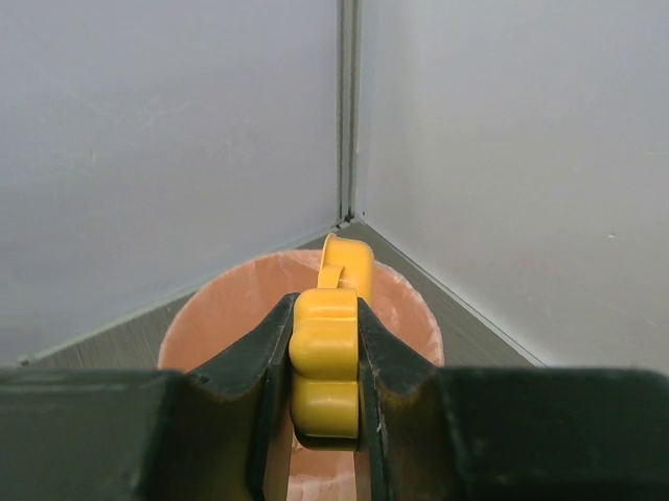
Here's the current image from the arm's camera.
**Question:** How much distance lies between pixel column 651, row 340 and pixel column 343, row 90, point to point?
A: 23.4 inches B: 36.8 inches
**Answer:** A

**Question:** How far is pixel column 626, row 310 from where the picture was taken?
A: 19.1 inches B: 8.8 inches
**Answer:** A

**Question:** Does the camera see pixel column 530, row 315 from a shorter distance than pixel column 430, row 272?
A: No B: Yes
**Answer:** B

